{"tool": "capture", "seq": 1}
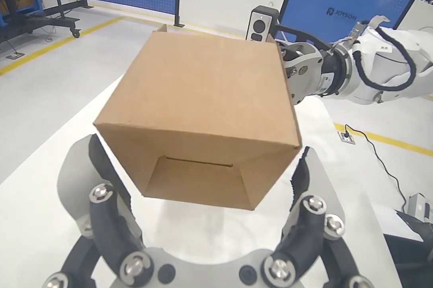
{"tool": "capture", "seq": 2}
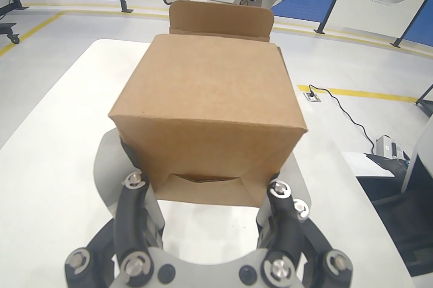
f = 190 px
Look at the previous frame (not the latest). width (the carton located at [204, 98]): 8.2 centimeters
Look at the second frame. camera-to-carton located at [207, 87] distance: 8.9 centimeters
